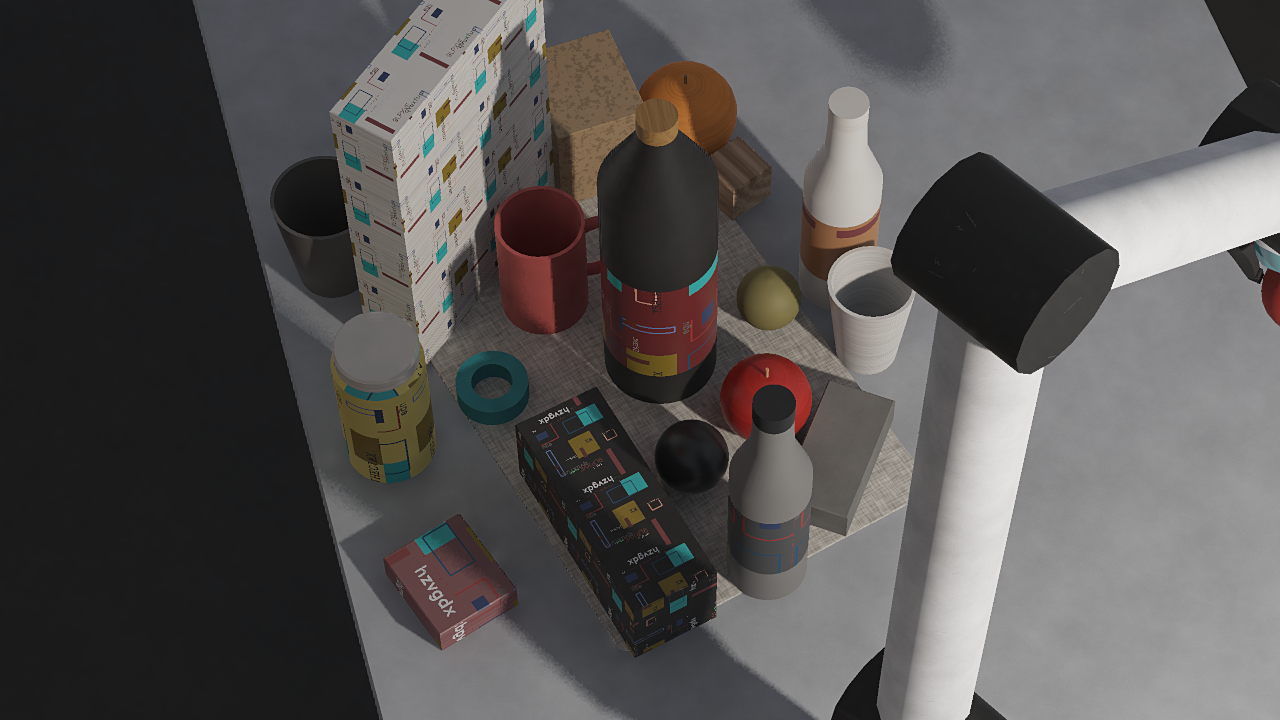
Operator: Depth estimate for the box seen at [450, 581], please.
Robot: approximately 2.20 m
Operator: Does the camera see the spot at [447, 227] at a greater distance than the spot at [1105, 287]? (yes/no)
Robot: yes
Operator: What depth does the camera see the ball seen at [691, 456] at?
Robot: approximately 2.22 m
